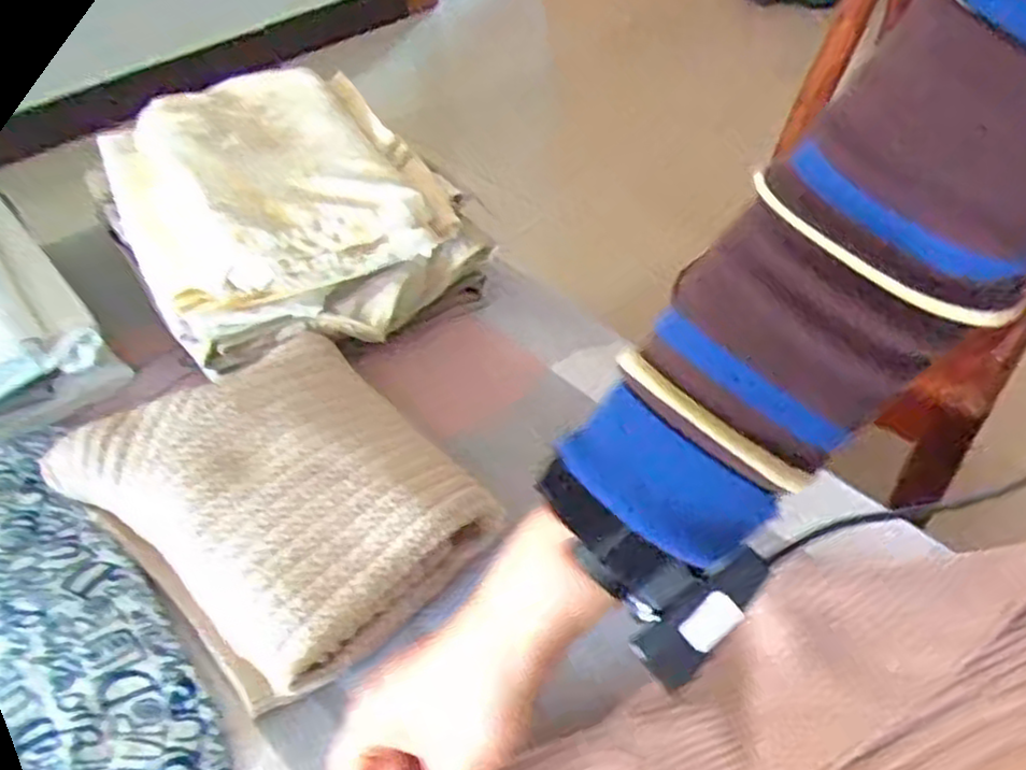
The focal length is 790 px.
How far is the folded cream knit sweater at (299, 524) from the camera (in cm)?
48.9
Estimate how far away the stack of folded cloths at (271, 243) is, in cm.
65.8
